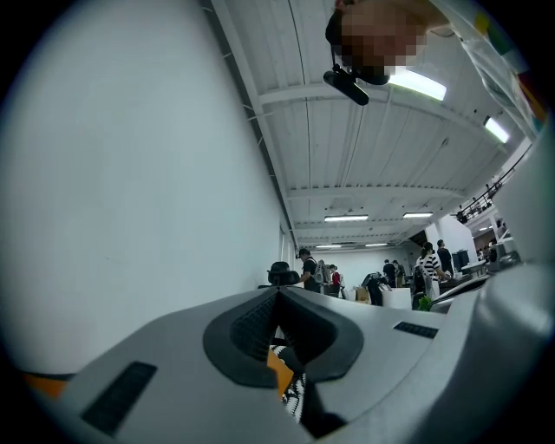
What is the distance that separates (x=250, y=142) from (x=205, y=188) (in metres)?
1.024

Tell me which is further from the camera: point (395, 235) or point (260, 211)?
point (395, 235)

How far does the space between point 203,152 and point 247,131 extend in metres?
0.919

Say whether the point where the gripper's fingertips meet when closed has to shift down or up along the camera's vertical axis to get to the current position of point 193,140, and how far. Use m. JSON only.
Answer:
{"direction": "up", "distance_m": 0.505}

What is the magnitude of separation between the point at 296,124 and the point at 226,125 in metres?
1.028

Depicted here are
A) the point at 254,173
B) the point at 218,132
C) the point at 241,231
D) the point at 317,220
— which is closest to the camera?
the point at 218,132

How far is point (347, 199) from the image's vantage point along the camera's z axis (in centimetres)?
299.2

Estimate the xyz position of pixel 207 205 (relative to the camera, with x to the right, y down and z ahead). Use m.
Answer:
(-0.415, -0.102, 0.717)

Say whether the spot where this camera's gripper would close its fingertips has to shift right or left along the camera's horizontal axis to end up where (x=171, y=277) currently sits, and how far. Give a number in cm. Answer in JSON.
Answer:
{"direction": "left", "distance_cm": 45.8}

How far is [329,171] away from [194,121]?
222.8cm

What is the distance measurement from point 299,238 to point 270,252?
3968mm

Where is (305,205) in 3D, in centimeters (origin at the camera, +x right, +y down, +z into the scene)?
(73.2, -43.6, 341.1)

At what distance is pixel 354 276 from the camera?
566.4 centimetres

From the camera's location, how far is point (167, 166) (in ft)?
1.461

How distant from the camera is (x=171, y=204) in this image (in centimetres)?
47.4

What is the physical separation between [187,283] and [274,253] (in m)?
1.804

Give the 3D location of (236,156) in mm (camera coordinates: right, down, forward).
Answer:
(-376, -595, 1080)

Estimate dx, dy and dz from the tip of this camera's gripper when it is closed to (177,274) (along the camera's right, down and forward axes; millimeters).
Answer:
(-452, 177, 363)

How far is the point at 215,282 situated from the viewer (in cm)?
72.1

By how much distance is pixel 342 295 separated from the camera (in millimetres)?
3582

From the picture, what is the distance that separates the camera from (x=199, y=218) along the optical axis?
0.651 meters

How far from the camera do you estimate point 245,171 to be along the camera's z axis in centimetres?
128.1

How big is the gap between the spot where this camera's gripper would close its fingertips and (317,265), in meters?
2.455

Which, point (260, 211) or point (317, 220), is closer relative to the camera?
point (260, 211)

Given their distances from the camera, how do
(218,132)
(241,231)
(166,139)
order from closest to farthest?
(166,139) → (218,132) → (241,231)

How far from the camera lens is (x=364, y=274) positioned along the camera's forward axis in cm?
558.9

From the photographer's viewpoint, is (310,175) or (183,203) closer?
(183,203)
